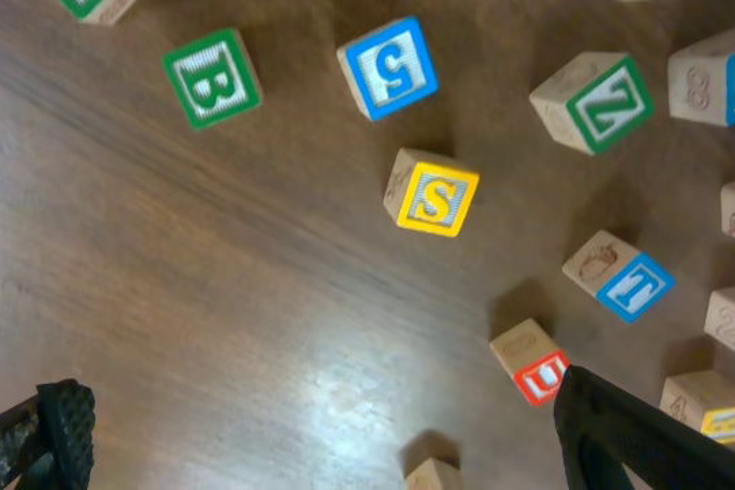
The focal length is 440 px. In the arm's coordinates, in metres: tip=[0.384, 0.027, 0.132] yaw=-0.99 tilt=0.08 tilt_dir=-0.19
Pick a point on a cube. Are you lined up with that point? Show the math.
Cube: at (592, 102)
Spot straight below the gripper: (294, 204)
Gap right in the image ≈ 0.124 m
Gap up in the image ≈ 0.054 m
Image right, in the arm's axes = (cos(yaw), sin(yaw)) = (cos(-0.99), sin(-0.99)) = (0.549, -0.836)
Image up, in the arm's axes = (-sin(yaw), cos(yaw)) = (0.836, 0.549)
Move = gap right × image right + gap up × image up = 0.124 × (0.549, -0.836) + 0.054 × (0.836, 0.549) = (0.113, -0.074) m
Goal = tip + move = (0.384, 0.027) + (0.113, -0.074) = (0.497, -0.047) m
Distance to move = √(0.113² + (-0.074)²) = 0.135 m
Lined up (within 0.02 m)? 0.135 ≥ 0.02, so no
